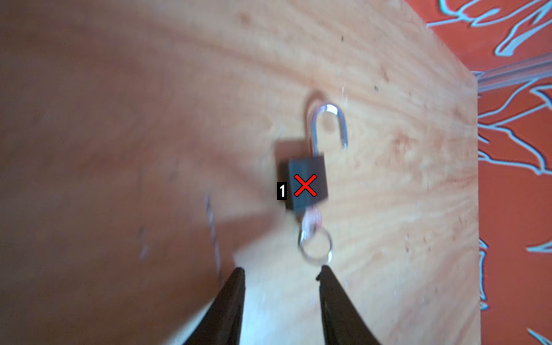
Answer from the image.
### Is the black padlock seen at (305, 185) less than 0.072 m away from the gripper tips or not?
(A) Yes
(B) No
(A) Yes

